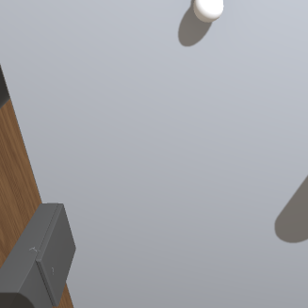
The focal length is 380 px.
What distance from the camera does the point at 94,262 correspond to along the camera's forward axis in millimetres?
538

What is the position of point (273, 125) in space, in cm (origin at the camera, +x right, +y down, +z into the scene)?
(12.7, -3.0, 39.8)

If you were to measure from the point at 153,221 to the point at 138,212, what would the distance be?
0.023m

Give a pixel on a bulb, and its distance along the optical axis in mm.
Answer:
(208,2), 314 mm

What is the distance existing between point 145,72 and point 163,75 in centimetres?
1.8

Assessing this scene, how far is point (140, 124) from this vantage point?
1.353 ft

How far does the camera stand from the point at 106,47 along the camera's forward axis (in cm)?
37.0

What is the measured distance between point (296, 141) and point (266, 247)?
16.4 centimetres

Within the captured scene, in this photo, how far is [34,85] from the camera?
0.398 metres

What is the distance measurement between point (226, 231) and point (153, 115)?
0.616ft

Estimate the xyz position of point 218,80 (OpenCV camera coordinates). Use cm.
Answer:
(6.5, -7.3, 37.7)

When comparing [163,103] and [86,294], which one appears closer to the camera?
[163,103]

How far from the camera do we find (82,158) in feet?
1.456

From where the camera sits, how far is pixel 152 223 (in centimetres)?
49.0

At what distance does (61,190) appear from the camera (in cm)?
47.2

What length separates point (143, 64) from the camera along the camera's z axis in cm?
37.5
